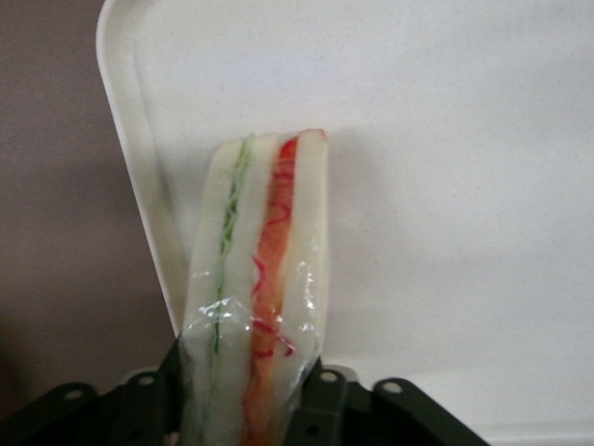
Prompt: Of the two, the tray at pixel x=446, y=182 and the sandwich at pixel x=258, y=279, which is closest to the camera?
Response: the sandwich

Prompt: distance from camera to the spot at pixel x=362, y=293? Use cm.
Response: about 19.4 cm

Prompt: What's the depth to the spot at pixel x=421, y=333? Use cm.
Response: about 19.8 cm

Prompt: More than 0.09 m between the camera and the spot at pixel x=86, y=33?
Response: yes

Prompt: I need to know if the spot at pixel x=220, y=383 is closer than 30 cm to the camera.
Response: yes

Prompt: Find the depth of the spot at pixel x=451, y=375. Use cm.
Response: about 20.5 cm

